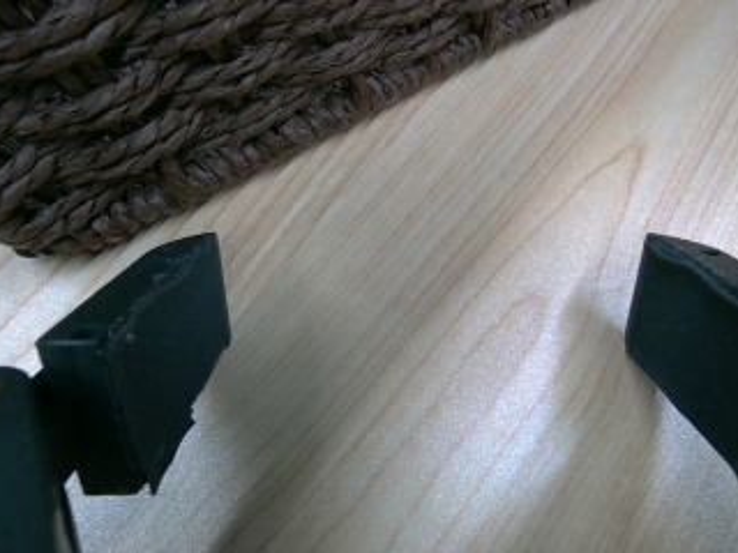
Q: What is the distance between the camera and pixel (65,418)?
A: 64 millimetres
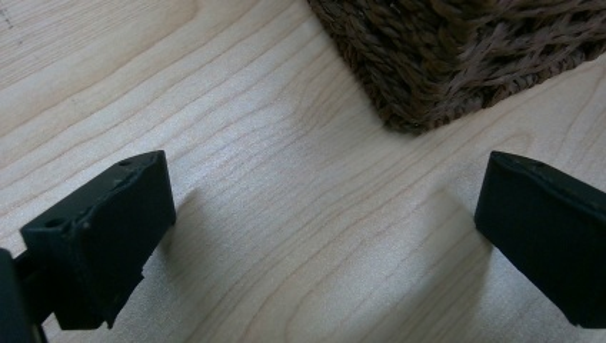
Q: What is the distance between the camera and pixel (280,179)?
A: 103 millimetres
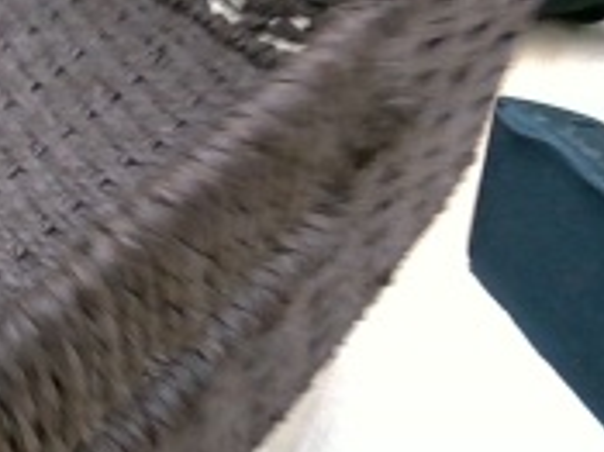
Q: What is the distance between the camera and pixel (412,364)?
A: 207 millimetres
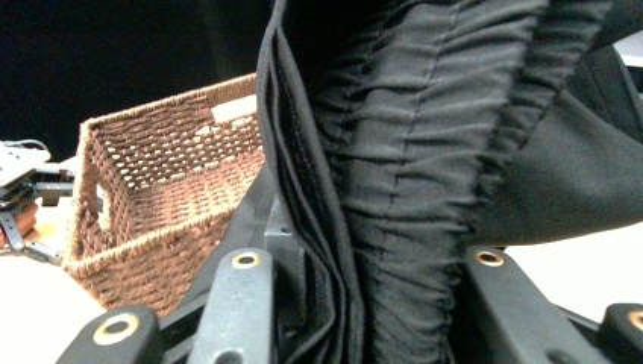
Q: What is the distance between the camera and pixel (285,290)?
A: 79 millimetres
